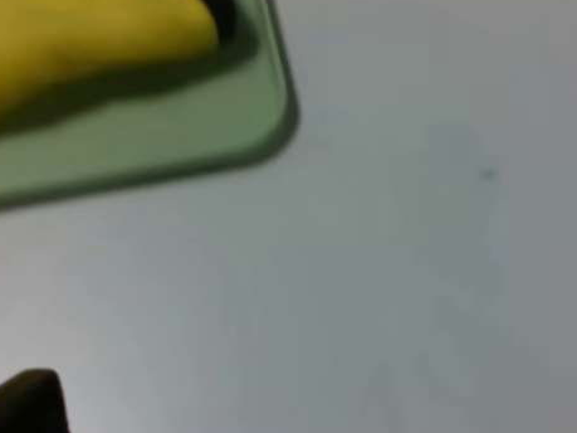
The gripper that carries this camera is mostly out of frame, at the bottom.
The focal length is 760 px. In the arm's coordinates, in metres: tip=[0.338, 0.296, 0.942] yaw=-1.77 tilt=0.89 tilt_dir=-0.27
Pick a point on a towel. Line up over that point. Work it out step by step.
Towel: at (59, 18)
Going straight down, the gripper lands: below the image
Gap right in the image: about -0.134 m
Gap up in the image: about 0.244 m
Image right, in the arm's axes = (cos(yaw), sin(yaw)) = (cos(-1.77), sin(-1.77)) = (-0.198, -0.980)
Image up, in the arm's axes = (-sin(yaw), cos(yaw)) = (0.980, -0.198)
Move = gap right * image right + gap up * image up = -0.134 * (-0.198, -0.980) + 0.244 * (0.980, -0.198) = (0.266, 0.083) m
Target = tip + move = (0.338, 0.296) + (0.266, 0.083) = (0.604, 0.379) m
Length of the move = sqrt(0.266^2 + 0.083^2) = 0.279 m
Lined up before the move (within 0.02 m)? 0.279 >= 0.02, so no
